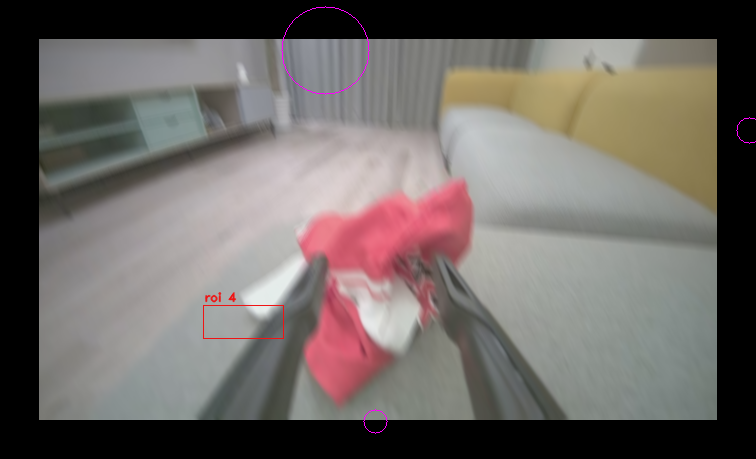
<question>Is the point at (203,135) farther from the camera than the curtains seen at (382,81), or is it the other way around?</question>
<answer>curtains seen at (382,81)</answer>
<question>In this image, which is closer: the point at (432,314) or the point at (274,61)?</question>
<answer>point at (432,314)</answer>
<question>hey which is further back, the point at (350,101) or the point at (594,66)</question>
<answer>point at (350,101)</answer>
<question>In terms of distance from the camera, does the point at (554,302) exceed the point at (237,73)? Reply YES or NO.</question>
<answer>NO.</answer>
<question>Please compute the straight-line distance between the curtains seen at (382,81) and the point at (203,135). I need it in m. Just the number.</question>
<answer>2.27</answer>
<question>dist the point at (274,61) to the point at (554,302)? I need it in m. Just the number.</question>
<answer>3.38</answer>
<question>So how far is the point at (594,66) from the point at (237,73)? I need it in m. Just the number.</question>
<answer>2.96</answer>
